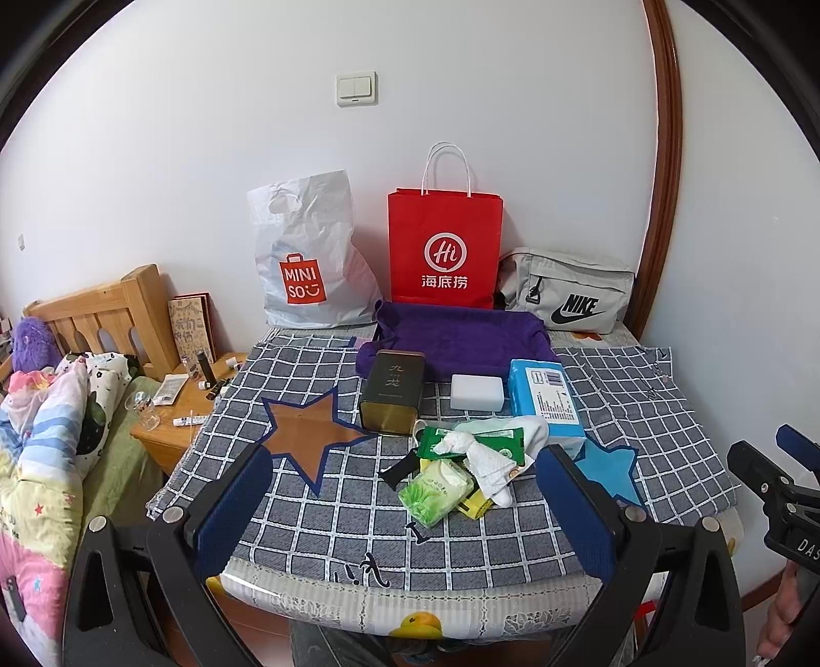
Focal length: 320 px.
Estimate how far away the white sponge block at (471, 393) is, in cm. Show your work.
Physical size ≈ 8.3 cm
Edge pixels: (450, 392), (504, 396)
Size in the image = √((504 − 450)² + (396 − 392)²) = 54 px
Distance = focal length × physical size / size in the image = 320 × 8.3 / 54 = 49.2 cm
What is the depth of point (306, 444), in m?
0.416
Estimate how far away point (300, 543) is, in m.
0.298
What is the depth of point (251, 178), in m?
0.618
